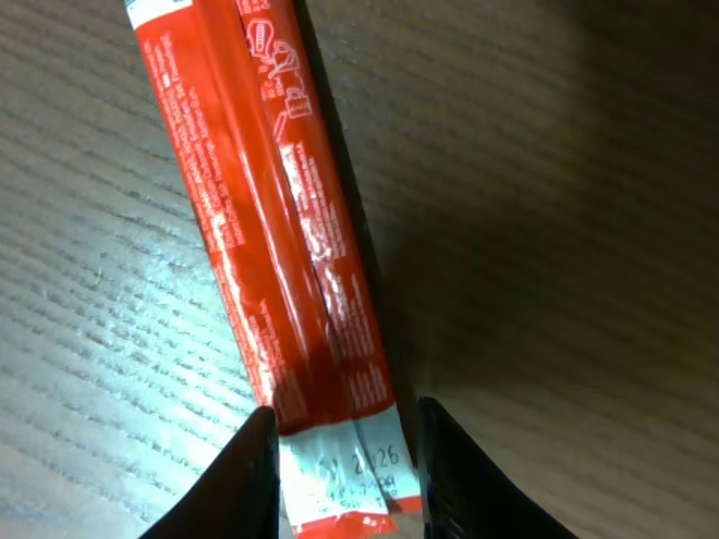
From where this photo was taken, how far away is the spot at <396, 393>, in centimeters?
9.9 cm
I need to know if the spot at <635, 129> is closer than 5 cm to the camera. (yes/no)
No
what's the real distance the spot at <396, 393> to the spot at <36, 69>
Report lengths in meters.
0.099 m
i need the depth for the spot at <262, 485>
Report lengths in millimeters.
78 mm
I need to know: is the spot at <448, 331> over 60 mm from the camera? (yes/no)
Yes
